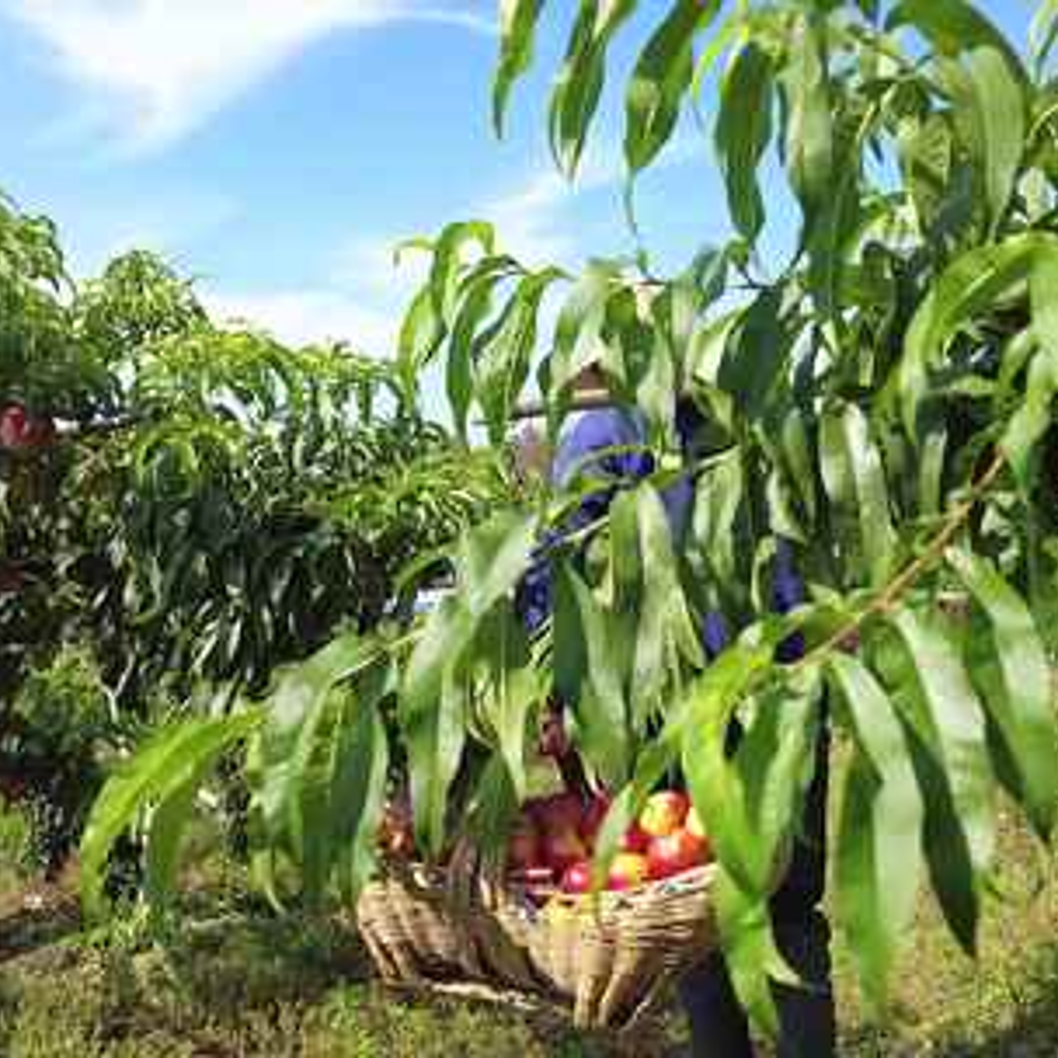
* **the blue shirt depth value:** 7.8 feet
